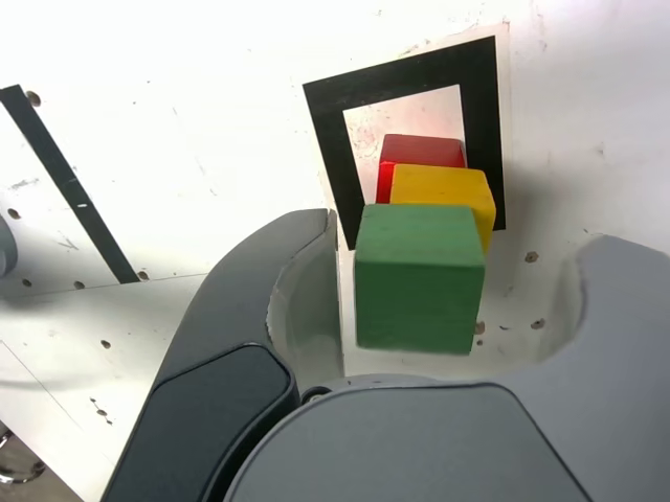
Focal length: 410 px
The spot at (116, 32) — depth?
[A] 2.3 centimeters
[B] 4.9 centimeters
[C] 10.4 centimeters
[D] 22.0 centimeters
D

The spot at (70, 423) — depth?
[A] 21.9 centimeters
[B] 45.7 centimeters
B

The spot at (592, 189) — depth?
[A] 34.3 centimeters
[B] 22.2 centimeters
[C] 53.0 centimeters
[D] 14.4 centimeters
B

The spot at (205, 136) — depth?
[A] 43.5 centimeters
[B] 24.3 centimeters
B

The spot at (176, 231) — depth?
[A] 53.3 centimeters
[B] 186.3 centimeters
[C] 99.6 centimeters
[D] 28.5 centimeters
D

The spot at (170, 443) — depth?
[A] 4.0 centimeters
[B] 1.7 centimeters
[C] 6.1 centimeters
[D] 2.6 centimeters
C

